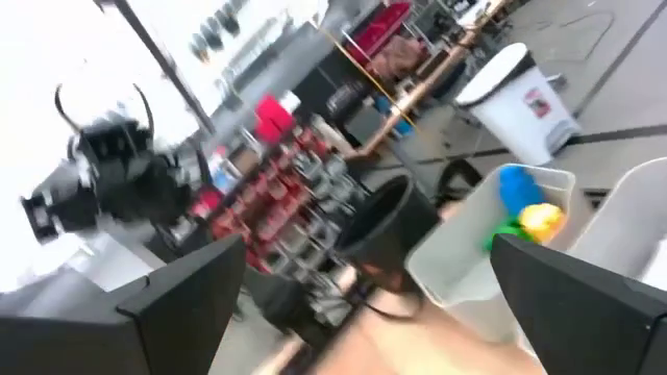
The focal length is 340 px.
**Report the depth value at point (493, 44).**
Depth: 2.78 m.

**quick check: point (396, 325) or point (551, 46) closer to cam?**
That would be point (396, 325).

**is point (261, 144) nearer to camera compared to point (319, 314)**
no

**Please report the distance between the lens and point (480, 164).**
Depth: 2.57 m.

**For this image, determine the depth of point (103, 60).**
The depth is 2.99 m.

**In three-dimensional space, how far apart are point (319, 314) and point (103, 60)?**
About 3.41 m, straight-line.

